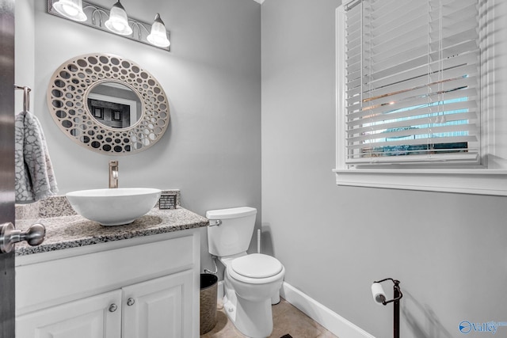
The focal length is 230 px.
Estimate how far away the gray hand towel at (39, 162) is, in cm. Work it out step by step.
Opposite edges: (29, 111), (33, 202)
Physical size ≈ 34.2 cm
Apparent size = √((33 − 29)² + (202 − 111)²) = 91 px
Distance from the camera = focal length × physical size ÷ apparent size = 230 × 34.2 ÷ 91 = 86.4 cm
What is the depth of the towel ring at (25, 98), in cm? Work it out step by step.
Opposite edges: (16, 85), (26, 112)
Physical size ≈ 10.8 cm
Apparent size = √((26 − 16)² + (112 − 85)²) = 29 px
Distance from the camera = focal length × physical size ÷ apparent size = 230 × 10.8 ÷ 29 = 85.7 cm
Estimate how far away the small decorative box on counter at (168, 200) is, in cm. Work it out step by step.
Opposite edges: (158, 201), (176, 201)
Physical size ≈ 12.6 cm
Apparent size = 176 − 158 = 18 px
Distance from the camera = focal length × physical size ÷ apparent size = 230 × 12.6 ÷ 18 = 161.0 cm
